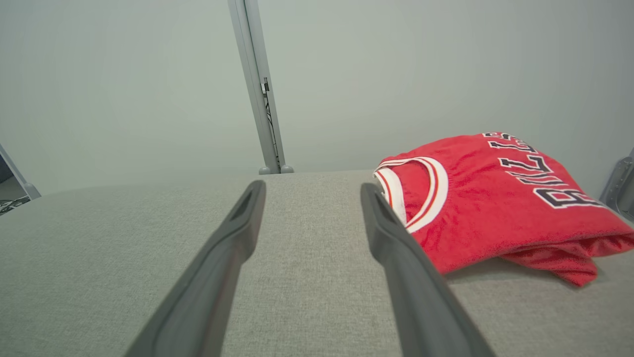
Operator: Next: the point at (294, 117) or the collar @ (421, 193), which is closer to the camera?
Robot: The collar @ (421, 193)
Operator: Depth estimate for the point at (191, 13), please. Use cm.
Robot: 57.2 centimeters
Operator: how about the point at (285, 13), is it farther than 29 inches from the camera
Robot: No
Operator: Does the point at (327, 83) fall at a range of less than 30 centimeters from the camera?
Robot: No
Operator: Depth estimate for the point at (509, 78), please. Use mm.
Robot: 562 millimeters
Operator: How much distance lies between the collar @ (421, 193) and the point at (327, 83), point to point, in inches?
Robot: 17.6 inches
